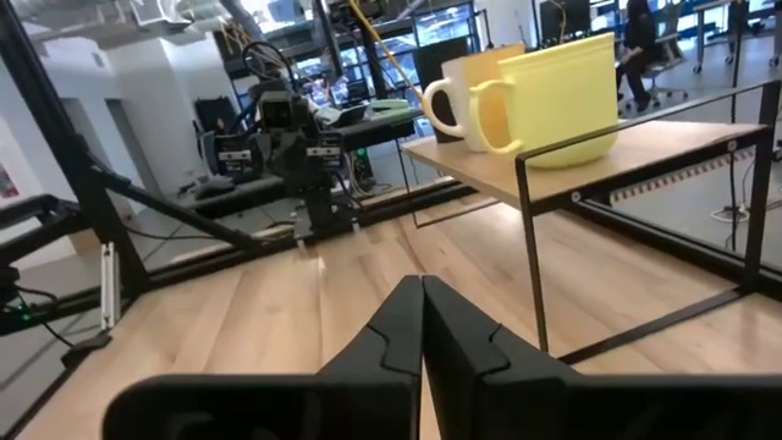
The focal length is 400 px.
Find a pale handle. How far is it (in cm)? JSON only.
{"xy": [495, 83], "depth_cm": 31.3}
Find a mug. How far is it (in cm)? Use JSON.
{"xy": [557, 83], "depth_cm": 29.3}
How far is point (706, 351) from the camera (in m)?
0.30
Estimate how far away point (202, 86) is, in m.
4.53
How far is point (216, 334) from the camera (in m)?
0.52
